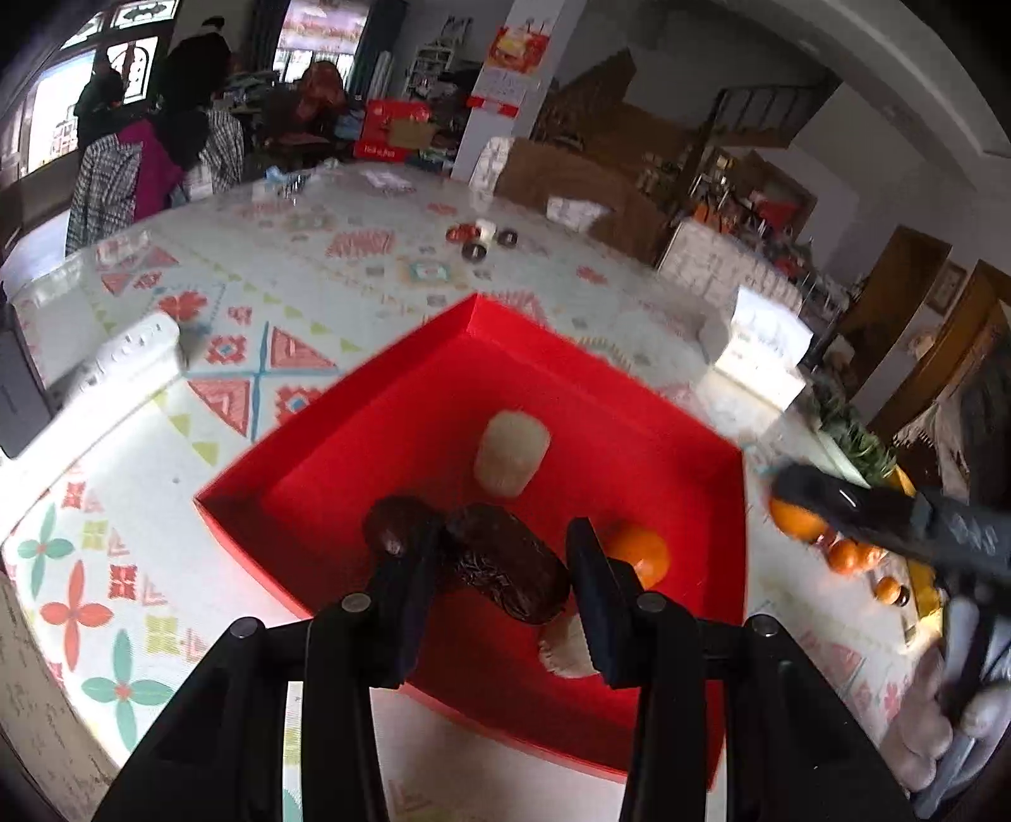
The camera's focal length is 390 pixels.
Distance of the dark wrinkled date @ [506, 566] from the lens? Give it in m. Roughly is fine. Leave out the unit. 0.11
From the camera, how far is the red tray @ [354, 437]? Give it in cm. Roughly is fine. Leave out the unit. 20
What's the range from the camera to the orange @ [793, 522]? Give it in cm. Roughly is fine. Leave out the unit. 14
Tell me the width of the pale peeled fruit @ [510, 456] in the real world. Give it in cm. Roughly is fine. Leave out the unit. 3
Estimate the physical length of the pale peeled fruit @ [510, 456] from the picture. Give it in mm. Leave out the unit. 45
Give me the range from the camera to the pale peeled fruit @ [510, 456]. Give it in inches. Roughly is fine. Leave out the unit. 7
